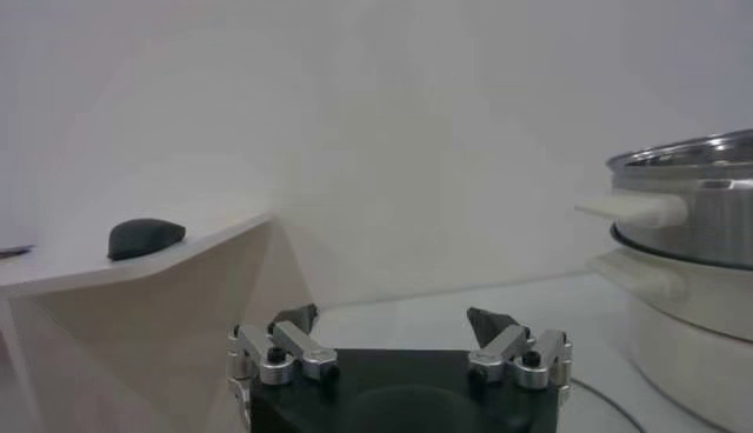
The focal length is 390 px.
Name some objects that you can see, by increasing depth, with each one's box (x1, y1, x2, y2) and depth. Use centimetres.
1. white electric steamer pot: [578, 129, 753, 433]; 29.5 cm
2. black computer mouse: [108, 219, 186, 261]; 46.0 cm
3. dark flat object: [0, 245, 33, 260]; 78.8 cm

